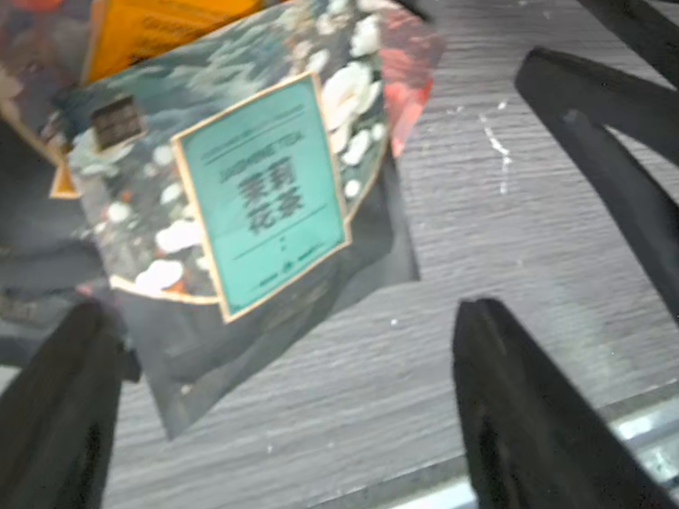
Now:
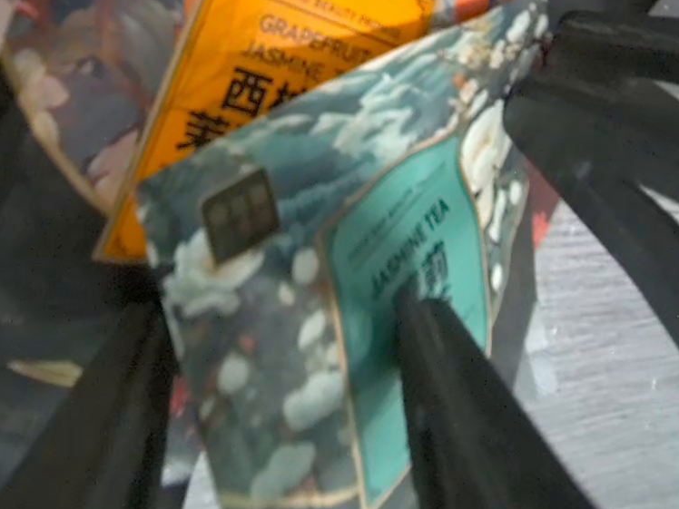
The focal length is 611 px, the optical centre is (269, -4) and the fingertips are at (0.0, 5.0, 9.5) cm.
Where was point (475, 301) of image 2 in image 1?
[327, 201]
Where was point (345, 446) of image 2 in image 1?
[205, 270]
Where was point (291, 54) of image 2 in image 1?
[167, 41]
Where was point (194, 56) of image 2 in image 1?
[102, 51]
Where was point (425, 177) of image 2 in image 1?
[280, 114]
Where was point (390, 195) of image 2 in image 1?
[245, 122]
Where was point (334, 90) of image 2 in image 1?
[185, 51]
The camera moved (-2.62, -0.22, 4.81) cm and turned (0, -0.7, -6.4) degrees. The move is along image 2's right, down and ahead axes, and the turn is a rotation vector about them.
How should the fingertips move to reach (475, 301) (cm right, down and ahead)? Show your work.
Match in image 1: (327, 201)
Lens distortion: small
Corrected for the turn = (327, 201) rotated by (0, 0.7, 6.4) degrees = (311, 207)
Parallax in x = 311 - 475 = -164 px
Pixels from centre = 311 - 269 = 42 px
Depth = (focal length * move right - pixels from centre * move ahead) / parallax = (611 * (-2.62) - 42 * 4.81) / (-164) = (-1600.82 - 202.02) / (-164) = -1802.84 / (-164) = 11.0 cm
Right of the camera ≈ 3.7 cm
Down from the camera ≈ 5.1 cm
Offset = (right, down, depth) - fingertips = (3.7, 5.1, 11.0) - (0.0, 5.0, 9.5) = (3.7, 0.1, 1.5) cm
Is that point where the fingertips would close? maybe
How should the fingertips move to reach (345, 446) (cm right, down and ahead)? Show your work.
Match in image 1: (205, 270)
Lens distortion: small
Corrected for the turn = (205, 270) rotated by (0, 0.7, 6.4) degrees = (182, 261)
Parallax in y = 261 - 446 = -185 px
Pixels from centre = 261 - (-4) = 265 px
Depth = (focal length * move down - pixels from centre * move ahead) / parallax = (611 * (-0.22) - 265 * 4.81) / (-185) = (-134.42 - 1274.65) / (-185) = -1409.07 / (-185) = 7.6 cm
Right of the camera ≈ 0.9 cm
Down from the camera ≈ 5.2 cm
Offset = (right, down, depth) - fingertips = (0.9, 5.2, 7.6) - (0.0, 5.0, 9.5) = (0.9, 0.2, -1.9) cm
Is that point where the fingertips would close? yes
